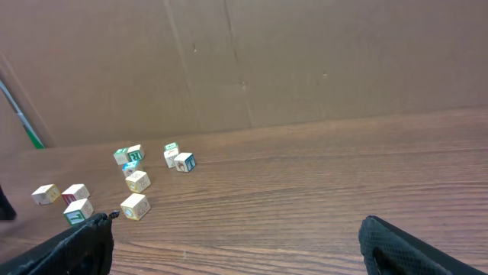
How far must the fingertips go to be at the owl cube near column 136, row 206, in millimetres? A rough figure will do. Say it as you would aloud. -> Three hundred sixty millimetres
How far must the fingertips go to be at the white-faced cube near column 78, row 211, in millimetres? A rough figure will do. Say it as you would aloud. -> Four hundred forty millimetres
